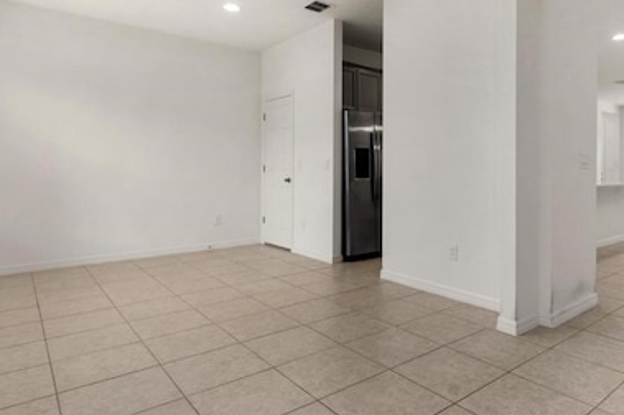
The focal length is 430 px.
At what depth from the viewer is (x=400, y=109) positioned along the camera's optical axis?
3.88m

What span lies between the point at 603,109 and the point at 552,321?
9265mm

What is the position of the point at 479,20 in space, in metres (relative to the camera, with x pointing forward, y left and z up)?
(3.07, -1.31, 1.45)

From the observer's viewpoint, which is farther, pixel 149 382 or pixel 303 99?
pixel 303 99

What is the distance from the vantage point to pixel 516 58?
258 cm

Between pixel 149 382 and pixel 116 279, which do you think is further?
pixel 116 279

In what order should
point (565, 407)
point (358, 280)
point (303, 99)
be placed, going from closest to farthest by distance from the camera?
point (565, 407), point (358, 280), point (303, 99)

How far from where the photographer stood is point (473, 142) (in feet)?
10.5

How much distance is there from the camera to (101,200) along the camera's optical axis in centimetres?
549

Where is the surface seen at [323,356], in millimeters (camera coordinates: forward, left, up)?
(2618, -96, -868)

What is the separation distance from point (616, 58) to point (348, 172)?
4.72 m

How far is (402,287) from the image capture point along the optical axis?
12.9 feet

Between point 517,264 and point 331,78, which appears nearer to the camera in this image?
point 517,264

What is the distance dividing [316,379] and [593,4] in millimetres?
4461

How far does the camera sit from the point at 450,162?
11.2ft

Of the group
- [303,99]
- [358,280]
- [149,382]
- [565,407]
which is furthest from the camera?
[303,99]

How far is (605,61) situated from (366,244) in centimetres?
494

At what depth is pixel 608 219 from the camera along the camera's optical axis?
5814 millimetres

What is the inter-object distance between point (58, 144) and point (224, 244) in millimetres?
2241

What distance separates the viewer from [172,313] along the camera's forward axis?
142 inches

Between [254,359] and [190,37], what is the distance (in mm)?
4561

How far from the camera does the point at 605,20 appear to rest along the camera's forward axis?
14.3 ft

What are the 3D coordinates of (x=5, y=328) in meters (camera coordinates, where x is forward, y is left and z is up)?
(3.46, 2.05, -0.81)
